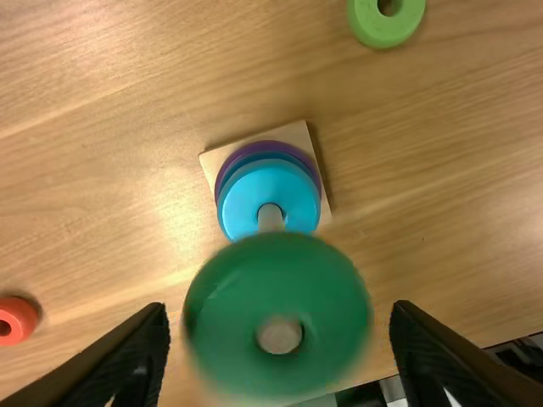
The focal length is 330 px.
Operator: How far off is the surface at <344, 146> from whoever took this picture in millimetres? Answer in a sentence.
Robot: The camera is 268 millimetres from the surface at <344, 146>.
Operator: Report the point-to-point distance between the surface at <32, 73> and the surface at <33, 342>. In millimetres, please. Tell me briefly.
Robot: About 248 millimetres.
Operator: Which lies at the greater depth: the surface at <33, 342> or the surface at <32, 73>? Answer in a sentence.
Robot: The surface at <33, 342> is the farther one.
Operator: what depth is the surface at <463, 175> at
In millimetres, please. Answer in a sentence.
Robot: The camera is 279 millimetres from the surface at <463, 175>.
